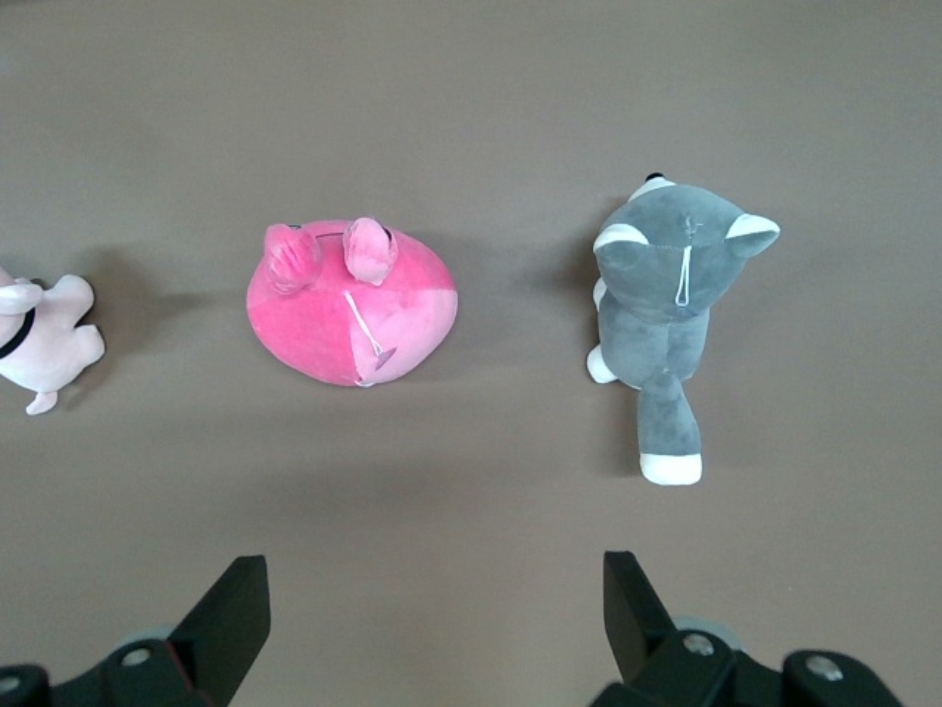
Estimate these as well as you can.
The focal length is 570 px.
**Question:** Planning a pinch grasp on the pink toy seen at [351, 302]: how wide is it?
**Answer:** I'd put it at 7 in.

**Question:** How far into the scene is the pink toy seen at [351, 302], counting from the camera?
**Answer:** Maybe 18 in.

